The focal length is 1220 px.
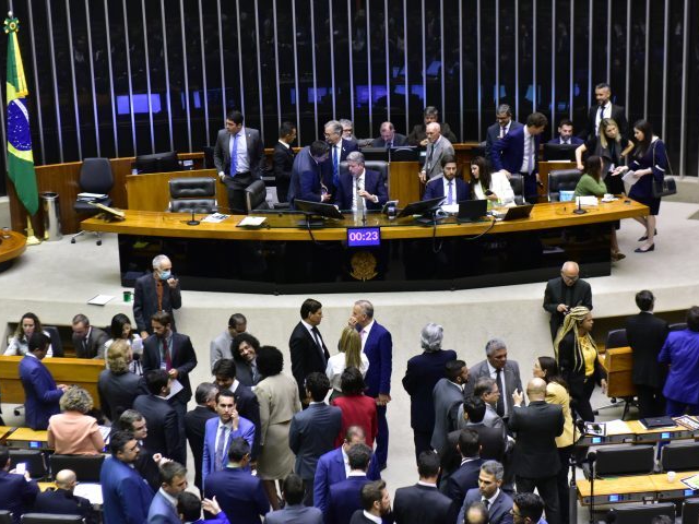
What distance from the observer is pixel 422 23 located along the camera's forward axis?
16417 mm

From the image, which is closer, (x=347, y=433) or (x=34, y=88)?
(x=347, y=433)

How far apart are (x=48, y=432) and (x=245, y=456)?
1877 mm

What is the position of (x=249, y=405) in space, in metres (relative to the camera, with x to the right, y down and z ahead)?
(-0.65, 0.93, 7.92)

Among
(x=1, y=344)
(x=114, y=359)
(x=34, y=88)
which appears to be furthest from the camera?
(x=34, y=88)

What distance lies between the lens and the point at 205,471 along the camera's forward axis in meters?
7.62

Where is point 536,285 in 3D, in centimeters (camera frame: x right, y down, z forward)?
(179, 22, 1166)

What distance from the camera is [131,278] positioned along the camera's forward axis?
38.9ft

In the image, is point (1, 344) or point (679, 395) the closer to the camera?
point (679, 395)

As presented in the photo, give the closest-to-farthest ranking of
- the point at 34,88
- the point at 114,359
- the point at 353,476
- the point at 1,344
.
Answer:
the point at 353,476, the point at 114,359, the point at 1,344, the point at 34,88

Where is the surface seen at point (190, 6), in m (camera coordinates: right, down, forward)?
(-2.08, -3.34, 15.94)

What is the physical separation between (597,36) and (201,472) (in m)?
9.83

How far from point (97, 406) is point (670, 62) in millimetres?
9015

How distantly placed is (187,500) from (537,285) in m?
5.96

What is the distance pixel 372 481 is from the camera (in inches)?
259

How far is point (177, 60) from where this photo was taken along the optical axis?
16.0m

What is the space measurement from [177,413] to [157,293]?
2.48 metres

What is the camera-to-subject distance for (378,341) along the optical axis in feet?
29.2

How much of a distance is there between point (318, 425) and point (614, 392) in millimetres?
3327

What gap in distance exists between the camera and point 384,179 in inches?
510

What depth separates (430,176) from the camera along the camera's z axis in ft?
42.2

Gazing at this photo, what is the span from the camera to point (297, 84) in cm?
1646

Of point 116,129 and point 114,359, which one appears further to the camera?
point 116,129
